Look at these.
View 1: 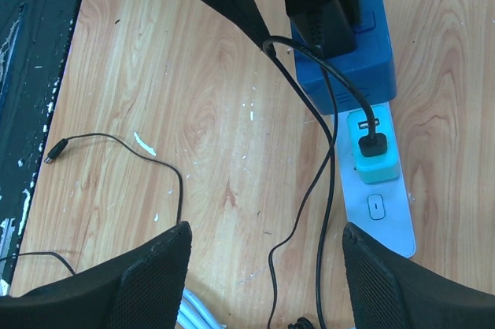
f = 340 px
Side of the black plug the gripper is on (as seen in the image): right
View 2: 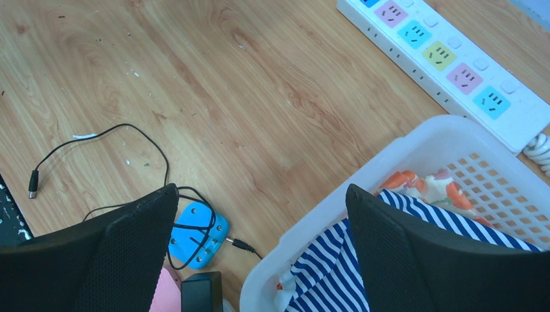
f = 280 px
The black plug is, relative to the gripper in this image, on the left.
